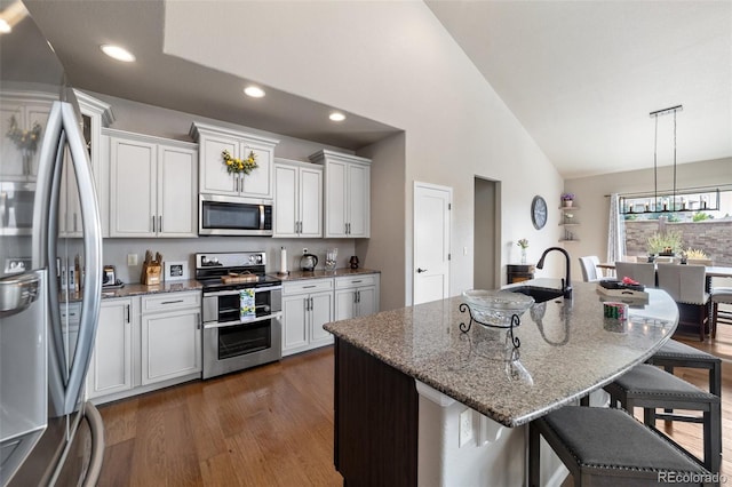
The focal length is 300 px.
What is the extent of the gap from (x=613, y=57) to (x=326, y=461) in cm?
526

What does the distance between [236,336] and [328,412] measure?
119cm

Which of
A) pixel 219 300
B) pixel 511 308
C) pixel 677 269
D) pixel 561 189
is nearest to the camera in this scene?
pixel 511 308

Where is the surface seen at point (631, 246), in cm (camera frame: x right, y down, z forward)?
(543, 6, 604)

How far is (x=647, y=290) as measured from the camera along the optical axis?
7.16 feet

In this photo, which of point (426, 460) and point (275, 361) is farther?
point (275, 361)

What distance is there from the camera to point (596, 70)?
3.89 metres

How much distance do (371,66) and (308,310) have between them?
2.78 m

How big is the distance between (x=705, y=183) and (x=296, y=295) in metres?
7.05

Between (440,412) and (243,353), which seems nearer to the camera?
(440,412)

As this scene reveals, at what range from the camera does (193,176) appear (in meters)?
2.87

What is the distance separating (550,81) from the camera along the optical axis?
4281 mm

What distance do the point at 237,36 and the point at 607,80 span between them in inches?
182

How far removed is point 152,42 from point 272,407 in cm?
281

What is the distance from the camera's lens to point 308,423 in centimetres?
214

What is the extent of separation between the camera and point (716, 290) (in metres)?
3.74

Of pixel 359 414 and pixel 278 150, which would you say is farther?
pixel 278 150

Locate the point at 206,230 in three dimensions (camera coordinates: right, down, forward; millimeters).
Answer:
(-1565, -129, 2904)

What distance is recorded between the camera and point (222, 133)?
2.92 meters

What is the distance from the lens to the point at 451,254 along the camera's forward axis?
14.0 ft

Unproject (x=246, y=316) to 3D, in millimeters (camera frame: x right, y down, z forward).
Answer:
(-1148, 697, 2844)

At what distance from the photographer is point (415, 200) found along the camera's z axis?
3.73 meters

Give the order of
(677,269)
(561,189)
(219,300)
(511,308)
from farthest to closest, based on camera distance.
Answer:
(561,189) > (677,269) > (219,300) > (511,308)
